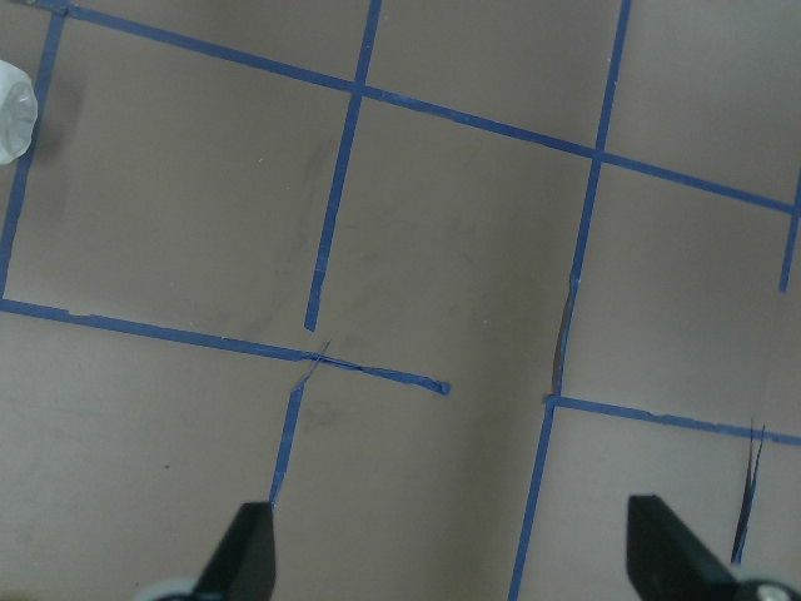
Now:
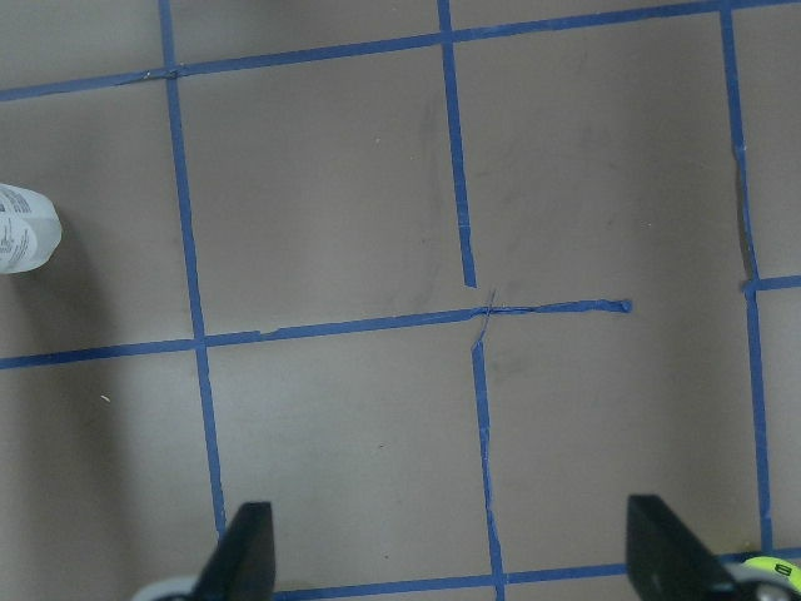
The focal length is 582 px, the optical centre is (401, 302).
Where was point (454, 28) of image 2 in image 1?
[368, 83]
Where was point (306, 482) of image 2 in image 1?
[69, 486]
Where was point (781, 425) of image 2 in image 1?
[543, 529]
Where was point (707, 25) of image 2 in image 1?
[579, 167]
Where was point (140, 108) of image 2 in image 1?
[10, 31]
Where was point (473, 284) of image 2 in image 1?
[312, 328]
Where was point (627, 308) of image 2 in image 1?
[445, 391]
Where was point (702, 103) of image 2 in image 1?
[557, 231]
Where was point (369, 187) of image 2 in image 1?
[238, 201]
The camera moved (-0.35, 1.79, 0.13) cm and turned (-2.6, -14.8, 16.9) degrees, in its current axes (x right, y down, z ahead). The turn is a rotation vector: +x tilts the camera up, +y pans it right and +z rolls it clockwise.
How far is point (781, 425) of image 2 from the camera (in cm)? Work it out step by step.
Same point in image 1: (543, 529)
Lens distortion: small
With the camera's turn undone = (543, 529) rotated by (2.6, 14.8, -16.9) degrees = (777, 445)
Disparity in y = 445 - 425 = 20 px
Pixels from centre = 445 - 302 = 143 px
Depth = (focal length * move down - pixels from centre * move ahead) / disparity = (582 * 1.79 - 143 * 0.13) / 20 = (1041.78 - 18.59) / 20 = 1023.19 / 20 = 51.2 cm
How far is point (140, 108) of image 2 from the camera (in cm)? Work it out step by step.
Same point in image 1: (10, 31)
Lens distortion: small
With the camera's turn undone = (10, 31) rotated by (2.6, 14.8, -16.9) degrees = (139, 129)
Disparity in y = 129 - 108 = 21 px
Pixels from centre = 129 - 302 = -173 px
Depth = (focal length * move down - pixels from centre * move ahead) / disparity = (582 * 1.79 - (-173) * 0.13) / 21 = (1041.78 - (-22.49)) / 21 = 1064.27 / 21 = 50.7 cm
